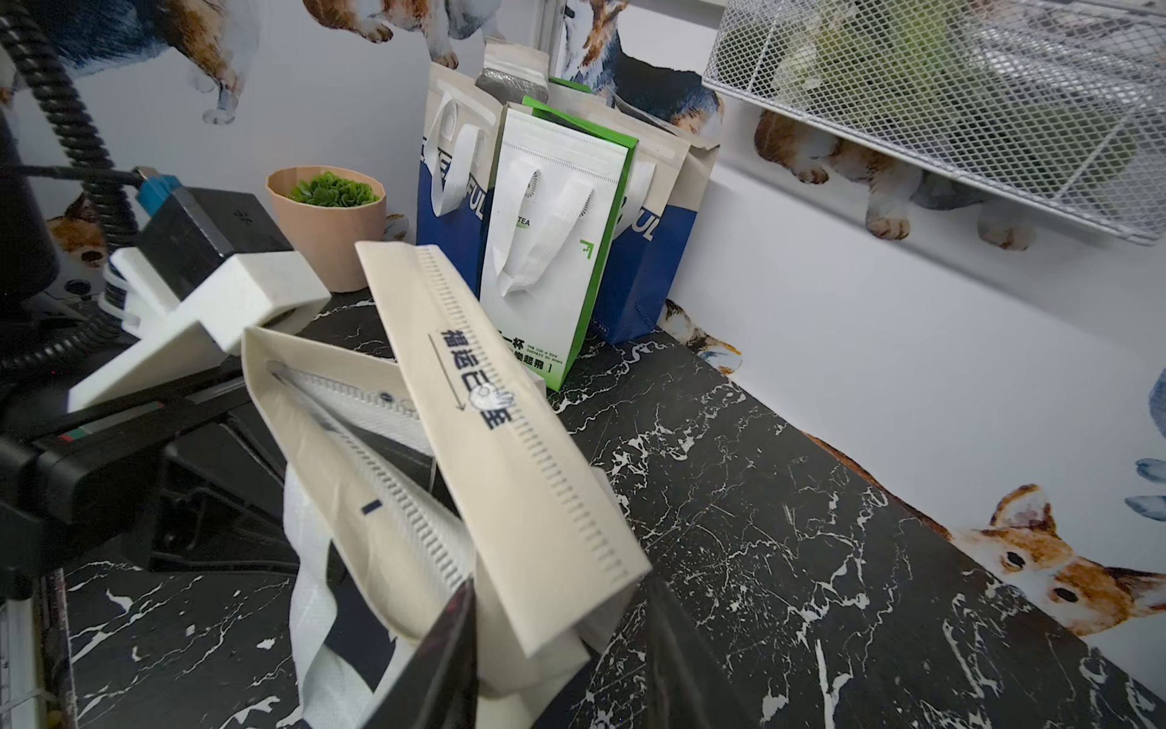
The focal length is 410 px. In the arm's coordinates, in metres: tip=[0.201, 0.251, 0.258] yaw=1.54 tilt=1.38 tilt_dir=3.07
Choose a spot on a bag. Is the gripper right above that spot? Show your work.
Bag: at (565, 160)
Going straight down, the gripper lands at: (568, 602)
Error right in the picture ≈ -0.007 m
Error up in the picture ≈ 0.373 m
Picture right, in the arm's axes = (cos(yaw), sin(yaw)) = (cos(1.54), sin(1.54)) = (0.031, 1.000)
Picture up, in the arm's axes = (-sin(yaw), cos(yaw)) = (-1.000, 0.031)
Move = error right × picture right + error up × picture up = -0.007 × (0.031, 1.000) + 0.373 × (-1.000, 0.031) = (-0.373, 0.005) m
Goal = tip + move = (0.201, 0.251) + (-0.373, 0.005) = (-0.172, 0.256) m
Length of the move = √((-0.373)² + 0.005²) = 0.373 m
Lined up (within 0.02 m)? 0.373 ≥ 0.02, so no
